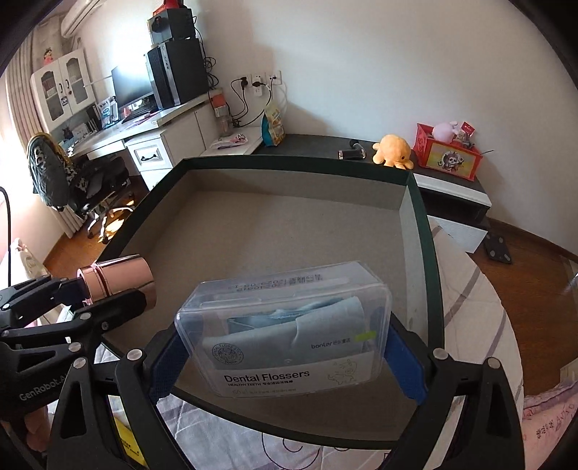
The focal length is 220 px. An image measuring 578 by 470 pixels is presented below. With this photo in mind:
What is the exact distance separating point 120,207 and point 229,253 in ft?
6.163

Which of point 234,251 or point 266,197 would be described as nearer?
point 234,251

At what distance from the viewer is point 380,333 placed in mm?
81

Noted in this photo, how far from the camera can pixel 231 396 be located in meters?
0.090

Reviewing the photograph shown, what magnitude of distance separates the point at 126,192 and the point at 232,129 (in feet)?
4.111

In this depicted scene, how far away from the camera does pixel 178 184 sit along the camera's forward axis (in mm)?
259

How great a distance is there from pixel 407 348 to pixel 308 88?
123.3 centimetres

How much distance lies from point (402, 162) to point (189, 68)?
1145 mm

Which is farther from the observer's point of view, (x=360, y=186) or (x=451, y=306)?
(x=360, y=186)

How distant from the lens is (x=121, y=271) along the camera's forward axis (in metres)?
0.123

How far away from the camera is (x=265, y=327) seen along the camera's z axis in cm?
8.0

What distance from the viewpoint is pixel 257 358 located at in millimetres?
82

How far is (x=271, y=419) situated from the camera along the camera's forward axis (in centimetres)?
11.9

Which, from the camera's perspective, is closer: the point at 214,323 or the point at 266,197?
the point at 214,323

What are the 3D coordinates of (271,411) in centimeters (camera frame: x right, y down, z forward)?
(-0.9, 11.3, 12.3)

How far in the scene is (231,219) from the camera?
251 mm

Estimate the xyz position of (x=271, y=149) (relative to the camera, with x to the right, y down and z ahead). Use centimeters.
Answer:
(-6.9, -50.0, 105.5)

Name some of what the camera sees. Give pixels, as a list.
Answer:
- office chair (54, 174)
